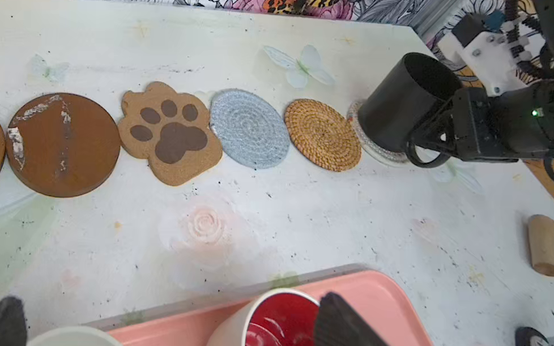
point x=548, y=1 camera distance:
14.7 inches.
estimated 3D distance, point x=156, y=299 to point x=548, y=1:
15.9 inches.
point x=327, y=92 ↔ point x=244, y=294 distance:
12.8 inches.
